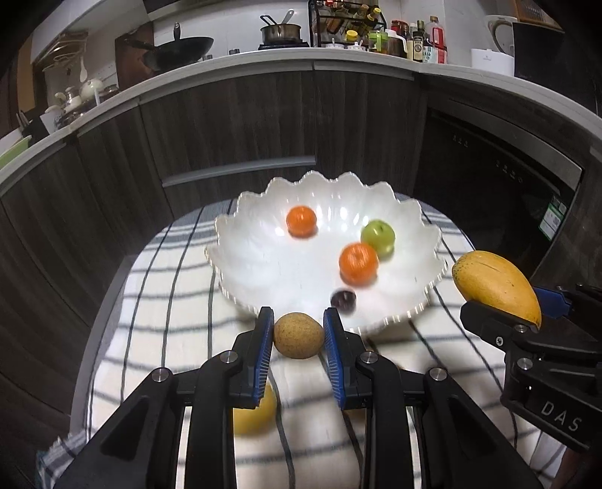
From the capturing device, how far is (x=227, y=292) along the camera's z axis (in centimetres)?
20.3

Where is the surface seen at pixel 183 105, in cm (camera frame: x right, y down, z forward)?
(-37.5, -49.3, 56.9)

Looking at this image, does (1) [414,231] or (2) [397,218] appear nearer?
(1) [414,231]

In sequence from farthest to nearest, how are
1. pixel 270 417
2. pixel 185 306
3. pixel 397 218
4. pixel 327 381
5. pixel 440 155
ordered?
pixel 440 155 > pixel 397 218 > pixel 185 306 > pixel 327 381 > pixel 270 417

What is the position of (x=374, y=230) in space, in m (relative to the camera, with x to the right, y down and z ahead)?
(0.099, -0.034, 0.289)

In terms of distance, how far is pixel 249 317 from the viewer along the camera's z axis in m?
0.262

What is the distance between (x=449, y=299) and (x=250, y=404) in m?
0.293

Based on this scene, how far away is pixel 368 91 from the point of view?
1.973 ft

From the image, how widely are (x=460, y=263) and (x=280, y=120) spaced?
0.721 m

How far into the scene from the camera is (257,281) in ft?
0.939

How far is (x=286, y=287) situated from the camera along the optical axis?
0.929 feet

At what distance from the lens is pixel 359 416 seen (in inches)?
6.77

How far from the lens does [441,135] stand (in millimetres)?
573

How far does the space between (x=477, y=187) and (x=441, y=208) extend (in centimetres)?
20.8

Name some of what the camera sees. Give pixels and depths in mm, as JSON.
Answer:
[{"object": "small brown fruit", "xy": [298, 336], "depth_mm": 108}, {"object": "dark plum", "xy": [343, 300], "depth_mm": 239}, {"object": "scalloped white bowl", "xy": [248, 259], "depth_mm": 306}, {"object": "green apple", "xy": [377, 235], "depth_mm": 286}]

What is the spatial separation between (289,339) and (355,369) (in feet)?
0.139

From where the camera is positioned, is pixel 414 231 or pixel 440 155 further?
pixel 440 155

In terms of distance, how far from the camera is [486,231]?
18.72 inches
